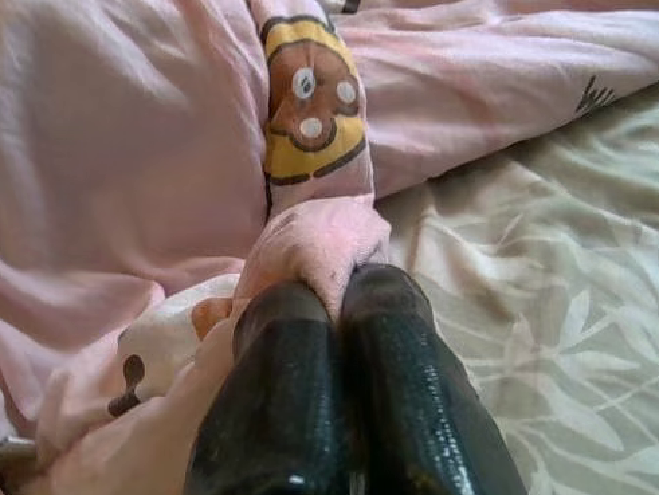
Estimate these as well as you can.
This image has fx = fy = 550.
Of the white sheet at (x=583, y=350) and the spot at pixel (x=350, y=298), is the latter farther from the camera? No
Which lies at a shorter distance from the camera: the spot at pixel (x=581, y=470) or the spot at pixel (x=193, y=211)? spot at pixel (x=581, y=470)
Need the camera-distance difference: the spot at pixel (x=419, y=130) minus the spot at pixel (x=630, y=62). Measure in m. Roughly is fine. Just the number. -0.06
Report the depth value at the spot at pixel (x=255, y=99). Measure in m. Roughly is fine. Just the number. 0.22
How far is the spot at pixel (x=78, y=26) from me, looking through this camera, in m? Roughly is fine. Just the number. 0.19
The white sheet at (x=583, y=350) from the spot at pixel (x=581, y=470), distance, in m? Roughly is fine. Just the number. 0.05
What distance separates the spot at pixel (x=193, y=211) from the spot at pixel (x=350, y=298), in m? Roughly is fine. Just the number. 0.16
